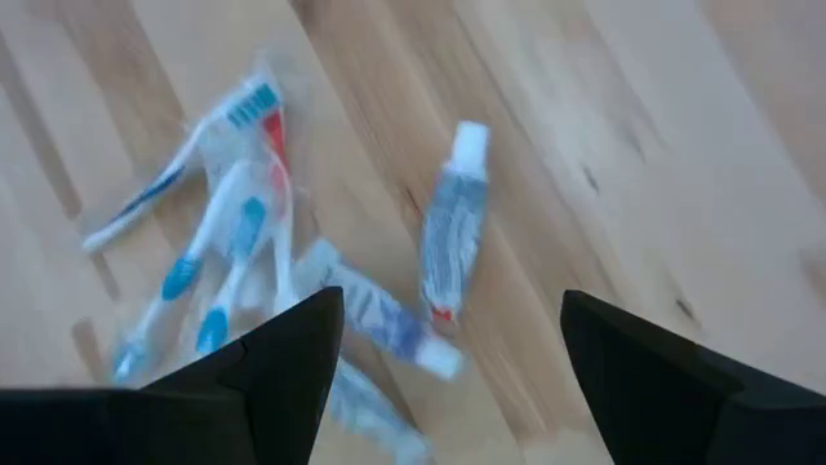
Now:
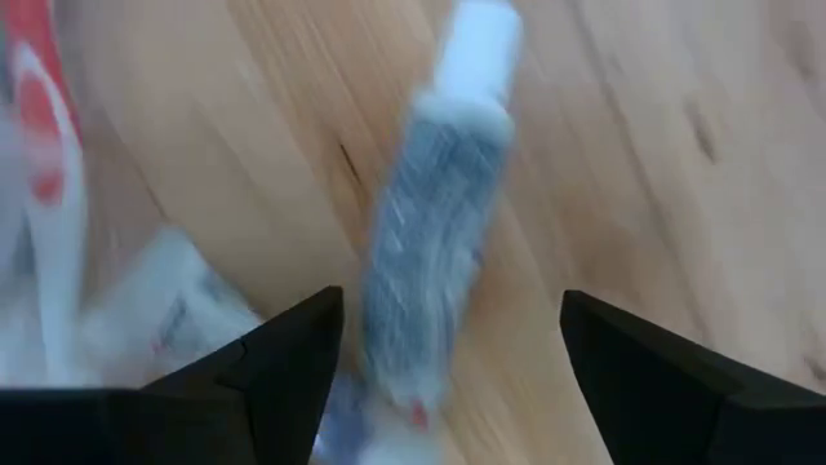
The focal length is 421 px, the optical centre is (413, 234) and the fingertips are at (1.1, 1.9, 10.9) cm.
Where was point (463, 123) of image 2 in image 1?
[466, 176]
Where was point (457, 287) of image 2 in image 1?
[467, 255]
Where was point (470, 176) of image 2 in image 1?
[470, 199]
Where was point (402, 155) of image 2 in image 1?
[437, 191]
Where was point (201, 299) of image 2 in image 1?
[339, 266]
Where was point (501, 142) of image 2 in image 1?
[485, 182]
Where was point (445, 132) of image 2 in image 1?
[457, 180]
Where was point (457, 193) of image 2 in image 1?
[464, 208]
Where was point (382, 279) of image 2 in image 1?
[429, 251]
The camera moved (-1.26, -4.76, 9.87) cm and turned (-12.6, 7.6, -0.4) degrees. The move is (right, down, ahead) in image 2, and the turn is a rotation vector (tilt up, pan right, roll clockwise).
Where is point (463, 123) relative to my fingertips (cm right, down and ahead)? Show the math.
In image 1: (466, 176)
Lens distortion: small
With the camera's turn undone = (466, 176) rotated by (12.6, -7.6, 0.4) degrees = (412, 78)
Shift in x = 412 - 463 = -51 px
Pixels from centre = 412 - 413 = -1 px
Depth = (focal length * move right - pixels from centre * move ahead) / shift = (421 * (-1.26) - (-1) * 9.87) / (-51) = (-530.46 - (-9.87)) / (-51) = -520.59 / (-51) = 10.2 cm
Right of the camera = (x - centre x) * depth / focal length = (463 - 413) * 10.2 / 421 = 1.2 cm
Down from the camera = (y - centre y) * depth / focal length = (123 - 234) * 10.2 / 421 = -2.7 cm
From the fingertips = (right, down, depth) - fingertips = (1.2, -2.7, 10.2) - (1.1, 1.9, 10.9) = (0.1, -4.6, -0.7) cm
Between the fingers? no
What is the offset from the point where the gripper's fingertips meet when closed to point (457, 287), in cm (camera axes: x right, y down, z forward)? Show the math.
In image 1: (467, 255)
Lens distortion: small
With the camera's turn undone = (467, 255) rotated by (12.6, -7.6, 0.4) degrees = (411, 162)
Shift in y = 162 - 287 = -125 px
Pixels from centre = 162 - 234 = -72 px
Depth = (focal length * move down - pixels from centre * move ahead) / shift = (421 * (-4.76) - (-72) * 9.87) / (-125) = (-2003.96 - (-710.64)) / (-125) = -1293.32 / (-125) = 10.3 cm
Right of the camera = (x - centre x) * depth / focal length = (457 - 413) * 10.3 / 421 = 1.1 cm
Down from the camera = (y - centre y) * depth / focal length = (287 - 234) * 10.3 / 421 = 1.3 cm
From the fingertips = (right, down, depth) - fingertips = (1.1, 1.3, 10.3) - (1.1, 1.9, 10.9) = (0.0, -0.6, -0.6) cm
Between the fingers? yes
